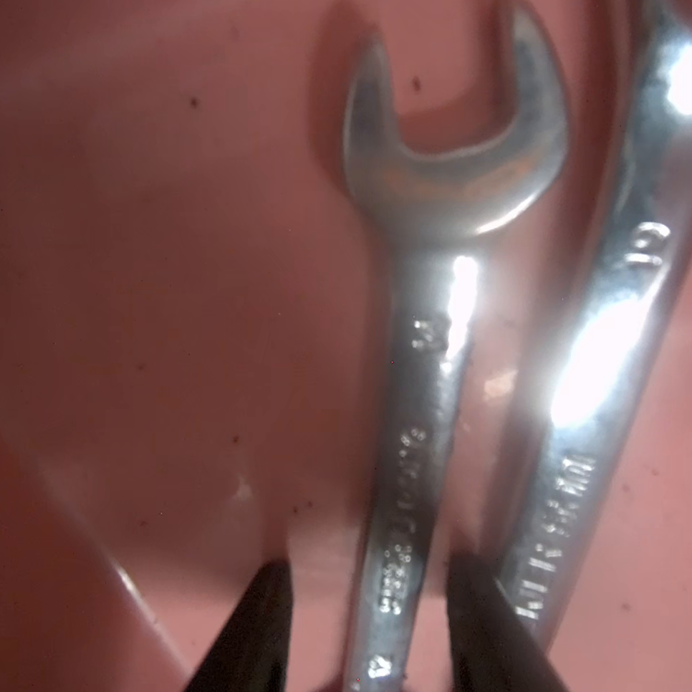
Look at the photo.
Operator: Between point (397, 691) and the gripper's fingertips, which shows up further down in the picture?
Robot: point (397, 691)
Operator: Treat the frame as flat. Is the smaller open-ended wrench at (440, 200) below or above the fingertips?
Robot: above
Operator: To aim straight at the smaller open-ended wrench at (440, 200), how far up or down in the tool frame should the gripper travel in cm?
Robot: 6.8 cm up
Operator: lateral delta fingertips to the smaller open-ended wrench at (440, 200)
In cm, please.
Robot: 0.8 cm right
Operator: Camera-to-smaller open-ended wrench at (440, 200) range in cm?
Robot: 6.8 cm
